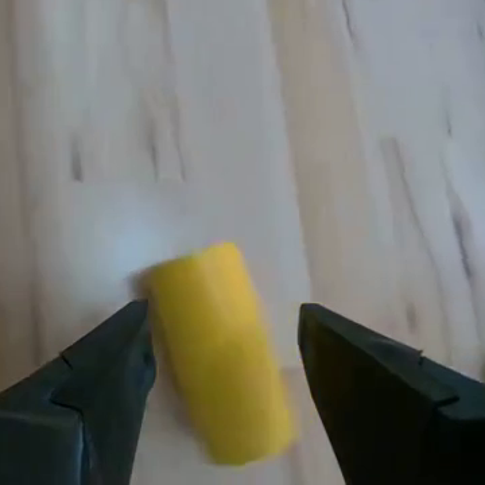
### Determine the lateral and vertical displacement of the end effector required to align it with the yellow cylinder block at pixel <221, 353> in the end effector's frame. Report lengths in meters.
left 0.001 m, down 0.021 m

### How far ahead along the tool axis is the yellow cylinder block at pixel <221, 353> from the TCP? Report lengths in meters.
0.015 m

